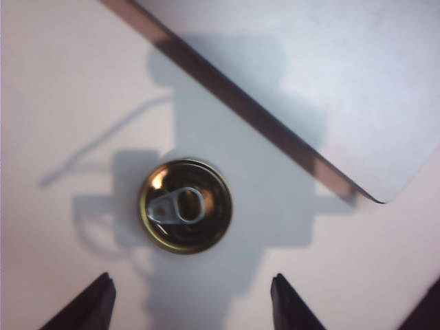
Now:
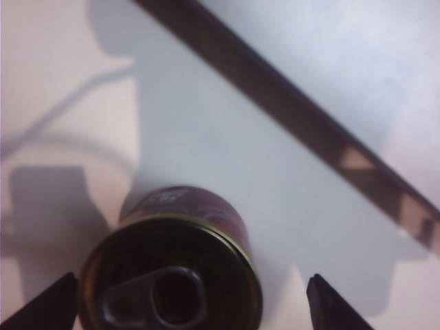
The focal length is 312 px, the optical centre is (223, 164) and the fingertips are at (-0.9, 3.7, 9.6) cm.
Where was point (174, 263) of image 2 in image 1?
[188, 186]
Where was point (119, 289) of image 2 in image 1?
[158, 200]
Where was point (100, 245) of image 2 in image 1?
[148, 176]
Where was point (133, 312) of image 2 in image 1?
[165, 214]
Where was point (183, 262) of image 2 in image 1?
[192, 186]
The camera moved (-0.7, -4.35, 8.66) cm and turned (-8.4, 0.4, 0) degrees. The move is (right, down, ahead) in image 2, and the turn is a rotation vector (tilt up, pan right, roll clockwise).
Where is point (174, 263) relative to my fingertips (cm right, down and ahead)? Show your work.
Match in image 1: (188, 186)
Lens distortion: small
Corrected for the turn = (188, 186) rotated by (8.4, -0.4, 0) degrees = (186, 140)
Shift in y = 140 - 263 = -123 px
Pixels from centre = 140 - 164 = -24 px
Depth = (focal length * move down - pixels from centre * move ahead) / shift = (312 * (-4.35) - (-24) * 8.66) / (-123) = (-1357.2 - (-207.84)) / (-123) = -1149.36 / (-123) = 9.3 cm
Right of the camera = (x - centre x) * depth / focal length = (174 - 223) * 9.3 / 312 = -1.5 cm
Down from the camera = (y - centre y) * depth / focal length = (263 - 164) * 9.3 / 312 = 3.0 cm
Offset = (right, down, depth) - fingertips = (-1.5, 3.0, 9.3) - (-0.9, 3.7, 9.6) = (-0.6, -0.7, -0.3) cm
Is that point where the fingertips would close? yes
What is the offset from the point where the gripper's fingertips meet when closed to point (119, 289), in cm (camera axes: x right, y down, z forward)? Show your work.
Match in image 1: (158, 200)
Lens distortion: small
Corrected for the turn = (158, 200) rotated by (8.4, -0.4, 0) degrees = (156, 154)
Shift in y = 154 - 289 = -135 px
Pixels from centre = 154 - 164 = -10 px
Depth = (focal length * move down - pixels from centre * move ahead) / shift = (312 * (-4.35) - (-10) * 8.66) / (-135) = (-1357.2 - (-86.6)) / (-135) = -1270.6 / (-135) = 9.4 cm
Right of the camera = (x - centre x) * depth / focal length = (119 - 223) * 9.4 / 312 = -3.1 cm
Down from the camera = (y - centre y) * depth / focal length = (289 - 164) * 9.4 / 312 = 3.8 cm
Offset = (right, down, depth) - fingertips = (-3.1, 3.8, 9.4) - (-0.9, 3.7, 9.6) = (-2.2, 0.1, -0.2) cm
Is that point where the fingertips would close? maybe
